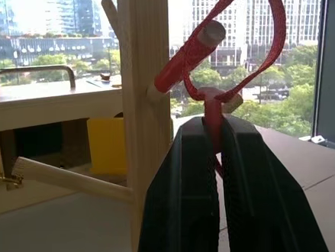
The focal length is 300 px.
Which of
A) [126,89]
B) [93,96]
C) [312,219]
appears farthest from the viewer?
[93,96]

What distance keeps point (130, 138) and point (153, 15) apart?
0.064 m

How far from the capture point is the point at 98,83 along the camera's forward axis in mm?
424

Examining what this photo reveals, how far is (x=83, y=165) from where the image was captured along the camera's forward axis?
412 millimetres

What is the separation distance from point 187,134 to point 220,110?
0.089 ft

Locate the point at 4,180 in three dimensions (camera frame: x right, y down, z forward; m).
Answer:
(-0.186, 0.062, 0.355)

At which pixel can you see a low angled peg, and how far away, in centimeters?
(200, 41), 10.1 centimeters

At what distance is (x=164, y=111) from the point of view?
0.157m

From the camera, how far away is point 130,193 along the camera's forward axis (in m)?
0.176

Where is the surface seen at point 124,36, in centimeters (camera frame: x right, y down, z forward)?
(-2.1, -4.5, 15.0)

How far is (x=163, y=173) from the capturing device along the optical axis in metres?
0.073

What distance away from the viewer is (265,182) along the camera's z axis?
0.066m

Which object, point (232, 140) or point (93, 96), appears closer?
point (232, 140)

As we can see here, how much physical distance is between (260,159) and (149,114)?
9.0 centimetres

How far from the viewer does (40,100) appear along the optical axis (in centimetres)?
35.0

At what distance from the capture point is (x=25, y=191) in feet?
1.217

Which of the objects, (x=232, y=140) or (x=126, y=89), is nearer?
(x=232, y=140)

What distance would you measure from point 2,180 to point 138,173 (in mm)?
260
